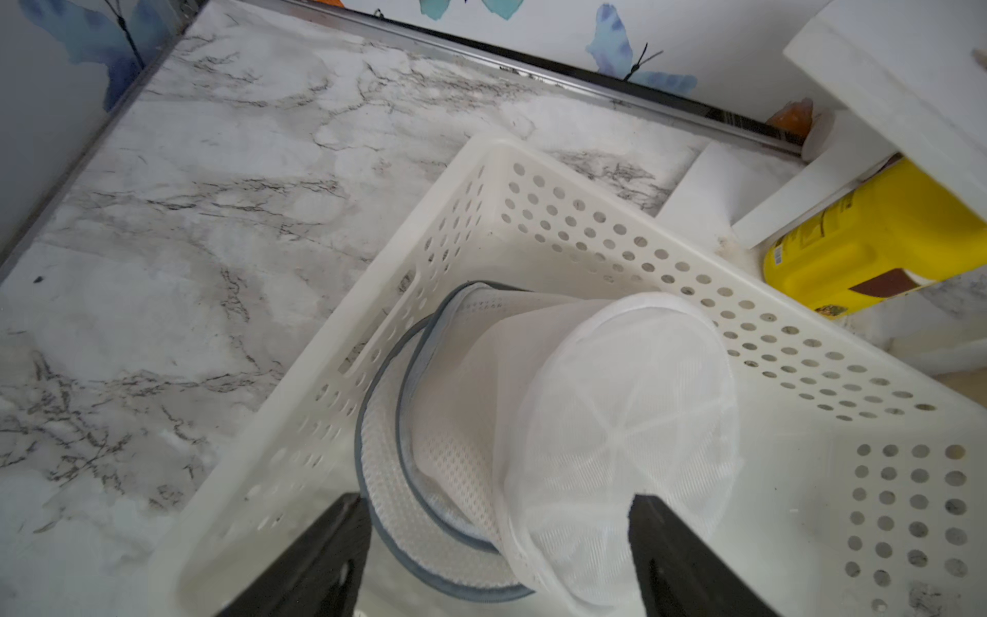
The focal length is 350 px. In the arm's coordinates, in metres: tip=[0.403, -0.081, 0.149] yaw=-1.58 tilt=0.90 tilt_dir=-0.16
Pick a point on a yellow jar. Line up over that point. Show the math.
Yellow jar: pixel (899, 236)
Going straight down, the gripper lands at: (459, 493)
Offset right in the image: about 0.231 m
Offset up in the image: about 0.122 m
Image right, in the arm's axes = (cos(yaw), sin(yaw)) = (cos(-1.58), sin(-1.58)) = (-0.009, -1.000)
Image up, in the arm's axes = (-sin(yaw), cos(yaw)) = (1.000, -0.009)
Move = offset right * image right + offset up * image up = 0.231 * (-0.009, -1.000) + 0.122 * (1.000, -0.009) = (0.120, -0.232) m
Goal = tip + move = (0.403, -0.081) + (0.120, -0.232) = (0.523, -0.313) m
Distance to move = sqrt(0.120^2 + (-0.232)^2) = 0.261 m
Lined up already (within 0.02 m)? 0.261 >= 0.02, so no
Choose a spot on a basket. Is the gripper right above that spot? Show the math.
Basket: pixel (851, 532)
Going straight down, the gripper lands at: (459, 493)
Offset right in the image: about 0.275 m
Offset up in the image: about -0.026 m
Image right, in the arm's axes = (cos(yaw), sin(yaw)) = (cos(-1.58), sin(-1.58)) = (-0.009, -1.000)
Image up, in the arm's axes = (-sin(yaw), cos(yaw)) = (1.000, -0.009)
Move = offset right * image right + offset up * image up = 0.275 * (-0.009, -1.000) + (-0.026) * (1.000, -0.009) = (-0.028, -0.275) m
Goal = tip + move = (0.403, -0.081) + (-0.028, -0.275) = (0.375, -0.356) m
Distance to move = sqrt((-0.028)^2 + (-0.275)^2) = 0.276 m
Lined up (within 0.02 m)? 0.276 >= 0.02, so no
